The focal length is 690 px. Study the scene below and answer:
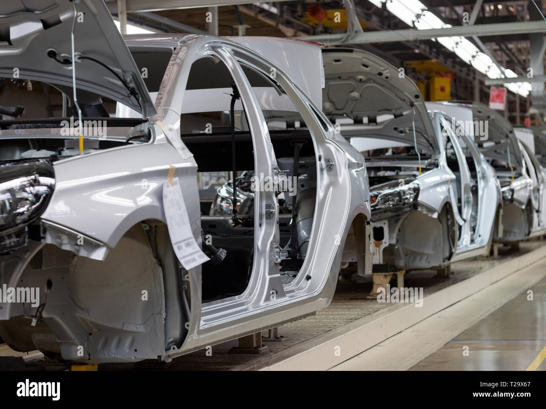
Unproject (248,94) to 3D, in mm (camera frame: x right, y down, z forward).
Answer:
(-125, -567, 3541)

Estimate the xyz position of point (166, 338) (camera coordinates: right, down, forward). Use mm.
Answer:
(-423, 531, 2735)

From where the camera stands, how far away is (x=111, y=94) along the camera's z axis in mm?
3087

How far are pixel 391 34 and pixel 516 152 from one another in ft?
9.45

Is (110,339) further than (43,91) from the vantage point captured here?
No

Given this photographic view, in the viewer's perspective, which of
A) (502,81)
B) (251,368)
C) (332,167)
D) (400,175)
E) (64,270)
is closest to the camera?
(64,270)

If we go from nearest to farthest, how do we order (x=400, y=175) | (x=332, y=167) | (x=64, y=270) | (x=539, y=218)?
1. (x=64, y=270)
2. (x=332, y=167)
3. (x=400, y=175)
4. (x=539, y=218)

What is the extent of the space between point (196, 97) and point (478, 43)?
10155 millimetres

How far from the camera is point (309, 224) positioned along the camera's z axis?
4316mm

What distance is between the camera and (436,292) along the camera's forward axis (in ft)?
22.5

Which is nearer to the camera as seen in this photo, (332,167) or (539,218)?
(332,167)

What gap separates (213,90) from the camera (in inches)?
177

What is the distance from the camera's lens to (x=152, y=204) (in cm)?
252

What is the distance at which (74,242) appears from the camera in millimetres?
2256

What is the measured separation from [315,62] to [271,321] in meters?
2.00

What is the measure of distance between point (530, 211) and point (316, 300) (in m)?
8.30

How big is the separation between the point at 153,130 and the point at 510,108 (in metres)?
36.1

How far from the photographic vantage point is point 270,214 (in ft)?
11.4

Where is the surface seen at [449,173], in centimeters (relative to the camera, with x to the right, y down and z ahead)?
(185, -32, 719)

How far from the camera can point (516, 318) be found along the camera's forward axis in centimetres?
671

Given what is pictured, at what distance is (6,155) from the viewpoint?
3.22 m

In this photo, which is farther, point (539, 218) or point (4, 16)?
point (539, 218)

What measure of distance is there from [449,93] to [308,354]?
17966 mm
